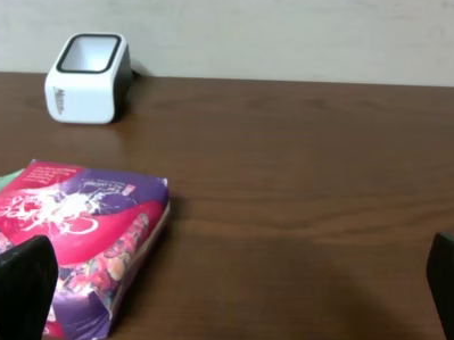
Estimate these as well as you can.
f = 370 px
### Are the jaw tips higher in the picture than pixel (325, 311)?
Yes.

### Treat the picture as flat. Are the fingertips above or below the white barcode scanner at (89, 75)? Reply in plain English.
The fingertips appear below the white barcode scanner at (89, 75) in the picture.

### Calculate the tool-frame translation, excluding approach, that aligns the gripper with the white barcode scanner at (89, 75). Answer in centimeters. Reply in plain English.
Aligning the claw with the white barcode scanner at (89, 75) in the gripper's frame takes 18.4 cm to the left and 5.0 cm down.

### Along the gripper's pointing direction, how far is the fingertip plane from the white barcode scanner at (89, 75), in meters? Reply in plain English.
Along the gripper's pointing direction, the white barcode scanner at (89, 75) lies ahead of the fingertips by 0.369 m.

